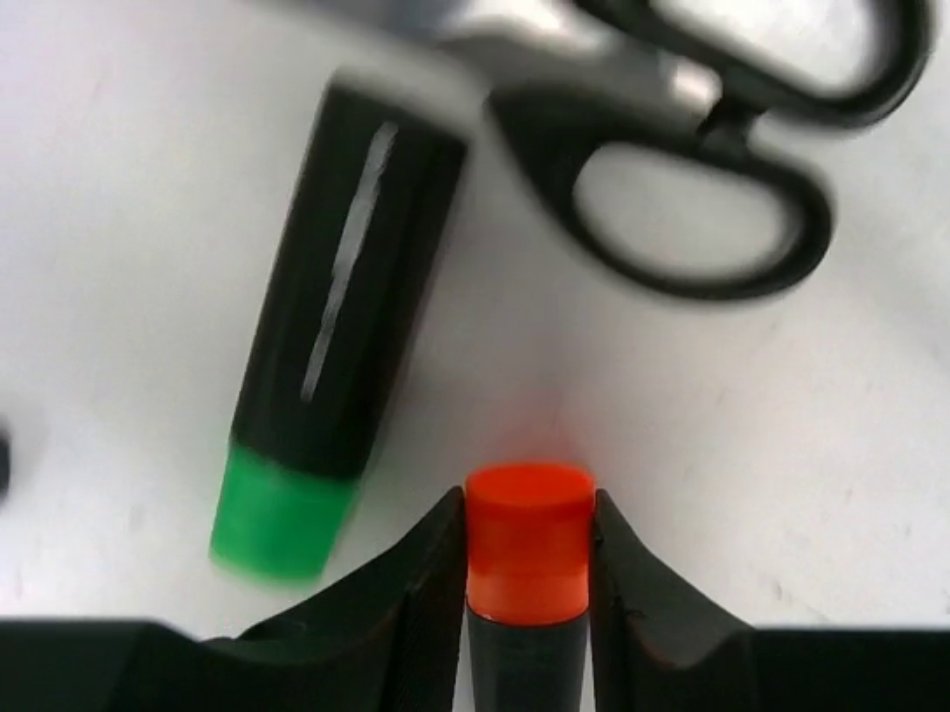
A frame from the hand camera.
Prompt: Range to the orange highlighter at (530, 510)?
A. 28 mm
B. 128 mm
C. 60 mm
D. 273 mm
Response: B.

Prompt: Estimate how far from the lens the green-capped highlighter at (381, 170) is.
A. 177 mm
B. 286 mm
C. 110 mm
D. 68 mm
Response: C.

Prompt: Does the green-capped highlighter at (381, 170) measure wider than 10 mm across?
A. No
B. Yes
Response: B.

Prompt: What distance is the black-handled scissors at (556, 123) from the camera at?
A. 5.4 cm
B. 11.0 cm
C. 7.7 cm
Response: B.

